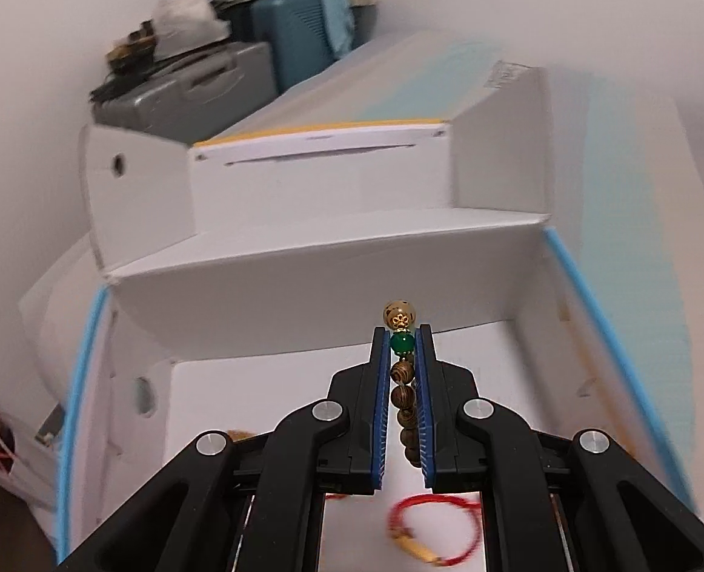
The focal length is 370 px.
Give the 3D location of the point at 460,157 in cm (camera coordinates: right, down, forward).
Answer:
(13.1, -15.7, 42.2)

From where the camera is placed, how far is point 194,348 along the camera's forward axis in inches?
12.29

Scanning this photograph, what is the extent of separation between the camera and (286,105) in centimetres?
74.6

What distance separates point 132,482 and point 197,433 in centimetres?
7.9

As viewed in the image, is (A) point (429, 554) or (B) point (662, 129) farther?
(B) point (662, 129)

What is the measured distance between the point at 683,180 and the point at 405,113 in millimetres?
606

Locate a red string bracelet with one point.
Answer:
(434, 526)

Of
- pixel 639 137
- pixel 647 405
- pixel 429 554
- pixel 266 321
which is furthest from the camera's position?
pixel 639 137

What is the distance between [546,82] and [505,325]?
0.712 feet

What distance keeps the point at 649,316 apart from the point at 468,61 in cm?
89.3

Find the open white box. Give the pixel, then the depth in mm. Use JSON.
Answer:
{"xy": [294, 272], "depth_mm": 255}

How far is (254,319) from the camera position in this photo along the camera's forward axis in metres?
0.288

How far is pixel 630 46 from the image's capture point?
2.354ft

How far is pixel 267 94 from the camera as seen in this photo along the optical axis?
0.886m

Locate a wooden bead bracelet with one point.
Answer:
[403,381]

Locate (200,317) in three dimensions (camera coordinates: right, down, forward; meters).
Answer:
(-0.121, 0.027, 0.280)

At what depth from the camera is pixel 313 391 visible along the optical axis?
0.303 m

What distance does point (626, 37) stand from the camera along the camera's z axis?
0.705m

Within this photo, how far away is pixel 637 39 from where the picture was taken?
2.265 ft

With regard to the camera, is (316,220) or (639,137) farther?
(639,137)
